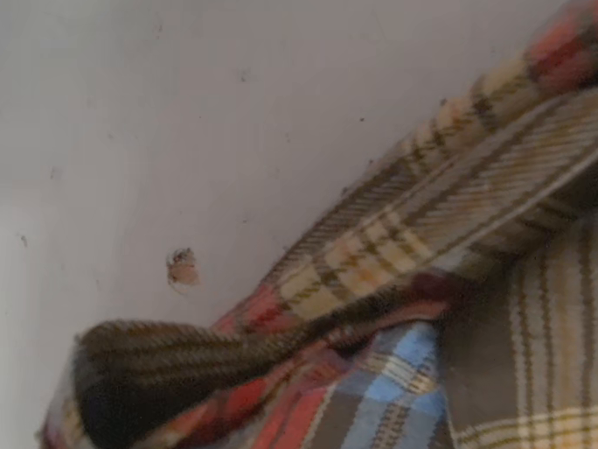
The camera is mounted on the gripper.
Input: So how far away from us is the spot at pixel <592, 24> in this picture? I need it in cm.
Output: 12.3cm from the camera.
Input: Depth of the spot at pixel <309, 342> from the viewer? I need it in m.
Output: The spot at pixel <309, 342> sits about 0.133m away.
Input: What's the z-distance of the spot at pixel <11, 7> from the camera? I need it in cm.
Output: Around 13.3cm.
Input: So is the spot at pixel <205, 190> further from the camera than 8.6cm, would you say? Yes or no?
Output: Yes
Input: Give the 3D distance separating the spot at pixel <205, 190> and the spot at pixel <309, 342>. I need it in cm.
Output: ~4.5cm
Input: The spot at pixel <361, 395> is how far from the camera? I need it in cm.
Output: Roughly 13.1cm.
